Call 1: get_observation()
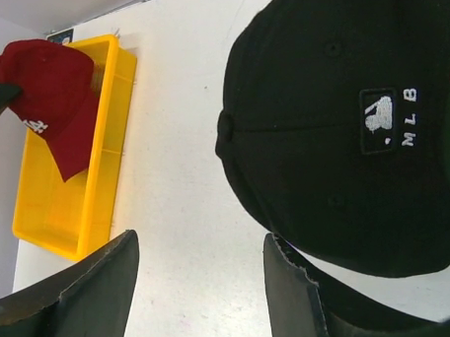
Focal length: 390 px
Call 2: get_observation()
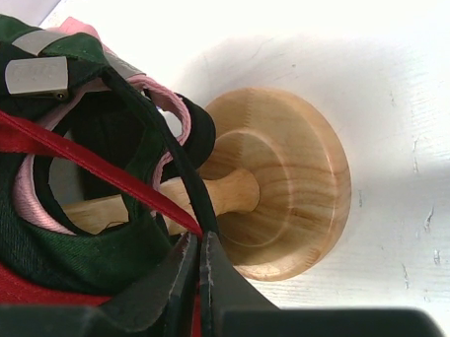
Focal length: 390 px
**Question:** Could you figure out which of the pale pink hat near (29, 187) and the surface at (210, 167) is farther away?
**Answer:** surface at (210, 167)

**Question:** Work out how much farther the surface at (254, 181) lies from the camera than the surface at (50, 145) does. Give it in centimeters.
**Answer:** 15.9

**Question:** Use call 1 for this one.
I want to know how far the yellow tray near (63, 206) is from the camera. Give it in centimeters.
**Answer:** 76.1

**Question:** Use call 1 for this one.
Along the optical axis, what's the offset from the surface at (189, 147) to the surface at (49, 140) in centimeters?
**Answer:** 10.3

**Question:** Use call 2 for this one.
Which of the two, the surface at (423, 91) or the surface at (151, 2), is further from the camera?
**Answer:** surface at (151, 2)

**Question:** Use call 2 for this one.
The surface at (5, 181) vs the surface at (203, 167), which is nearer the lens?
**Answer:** surface at (5, 181)

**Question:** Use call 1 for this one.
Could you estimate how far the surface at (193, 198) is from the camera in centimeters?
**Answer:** 55.9

